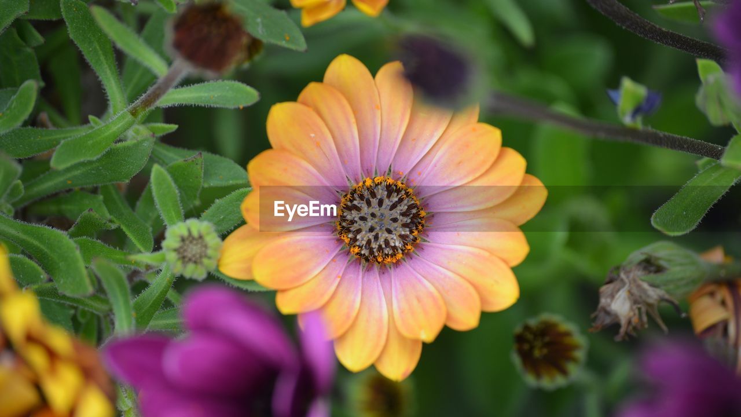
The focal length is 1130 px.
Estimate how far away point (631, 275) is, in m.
0.202
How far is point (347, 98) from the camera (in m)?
0.199
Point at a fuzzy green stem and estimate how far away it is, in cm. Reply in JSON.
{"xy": [600, 128], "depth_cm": 18.6}
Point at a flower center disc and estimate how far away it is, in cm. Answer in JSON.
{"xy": [380, 219], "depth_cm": 21.2}
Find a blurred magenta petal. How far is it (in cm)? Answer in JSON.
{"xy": [238, 324], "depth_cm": 15.4}
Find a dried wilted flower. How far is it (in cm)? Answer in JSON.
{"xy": [647, 286], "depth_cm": 20.1}
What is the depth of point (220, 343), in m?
0.156
